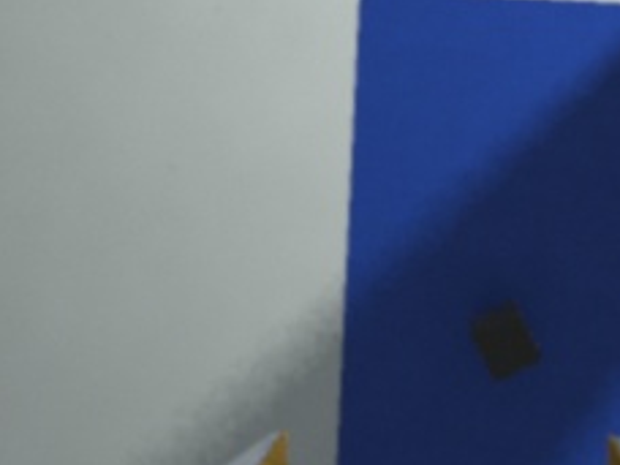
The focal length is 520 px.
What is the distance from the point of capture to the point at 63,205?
40.4cm

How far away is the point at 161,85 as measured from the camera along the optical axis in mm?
373

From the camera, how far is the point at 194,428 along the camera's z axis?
0.400 m

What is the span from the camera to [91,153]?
39.4cm

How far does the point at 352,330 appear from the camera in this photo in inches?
14.10

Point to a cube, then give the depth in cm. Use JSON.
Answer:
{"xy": [504, 341], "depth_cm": 29.7}

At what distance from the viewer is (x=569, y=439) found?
12.78 inches

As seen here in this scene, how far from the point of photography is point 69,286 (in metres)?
0.412
